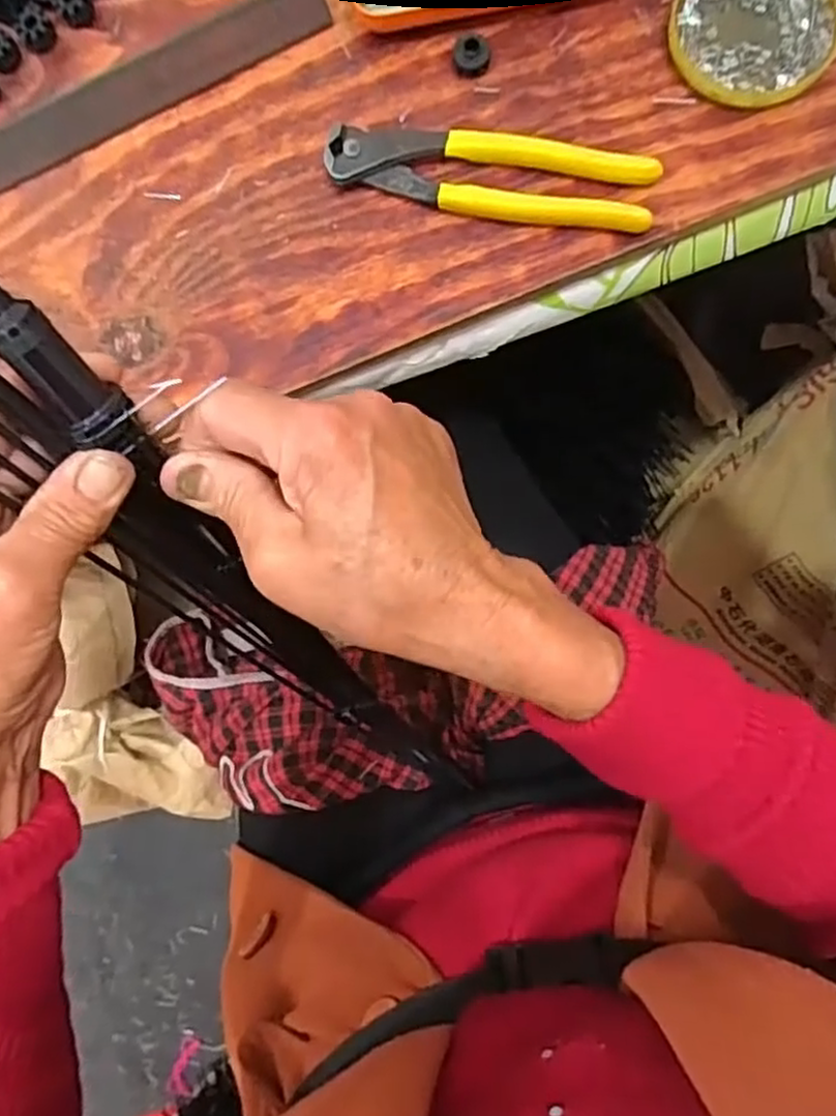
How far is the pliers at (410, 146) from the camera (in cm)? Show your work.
Edges: (322, 155), (650, 210)
Physical span across the view ≈ 16.8 cm
Apparent span = √((650 − 322)² + (210 − 155)²) = 333 px
Focal length ≈ 740 px
Distance = focal length × physical span / apparent span = 740 × 16.8 / 333 = 37.3 cm
